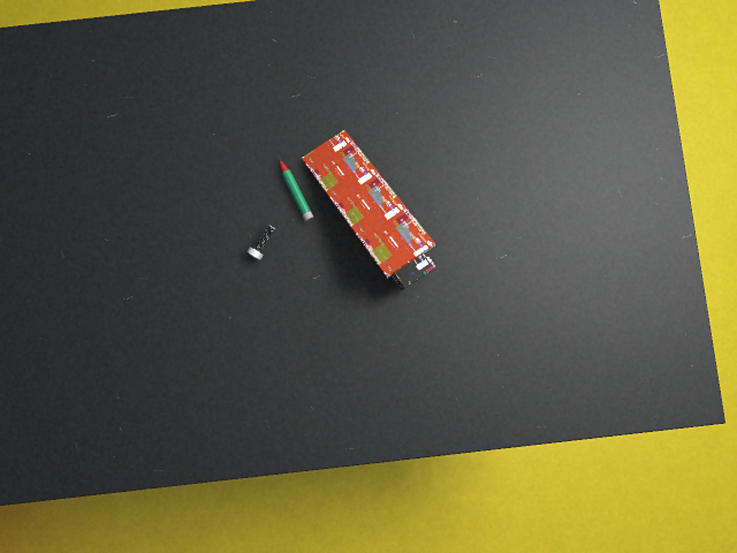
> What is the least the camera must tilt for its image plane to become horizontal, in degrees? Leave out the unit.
4
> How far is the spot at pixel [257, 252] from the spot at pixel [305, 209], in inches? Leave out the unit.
3.8
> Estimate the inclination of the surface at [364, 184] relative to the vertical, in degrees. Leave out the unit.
68
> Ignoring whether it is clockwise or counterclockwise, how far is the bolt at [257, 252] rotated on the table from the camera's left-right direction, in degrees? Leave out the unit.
58
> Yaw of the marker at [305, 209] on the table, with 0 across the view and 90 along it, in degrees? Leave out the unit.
63
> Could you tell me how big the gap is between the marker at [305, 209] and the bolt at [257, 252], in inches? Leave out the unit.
1.7
